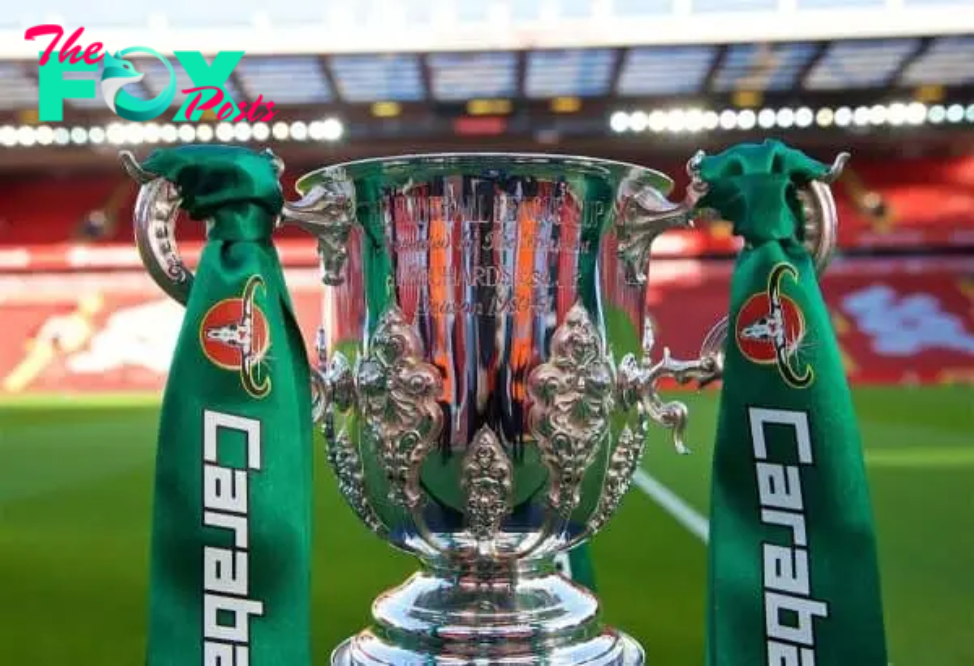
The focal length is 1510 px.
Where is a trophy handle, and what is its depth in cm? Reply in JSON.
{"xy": [711, 350], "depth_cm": 86.8}
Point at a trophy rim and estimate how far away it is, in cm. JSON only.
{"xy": [481, 168], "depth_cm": 81.5}
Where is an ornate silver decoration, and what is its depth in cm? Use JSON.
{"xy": [572, 406], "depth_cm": 82.6}
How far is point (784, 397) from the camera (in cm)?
81.1
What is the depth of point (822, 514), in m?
0.807
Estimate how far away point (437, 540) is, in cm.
83.7
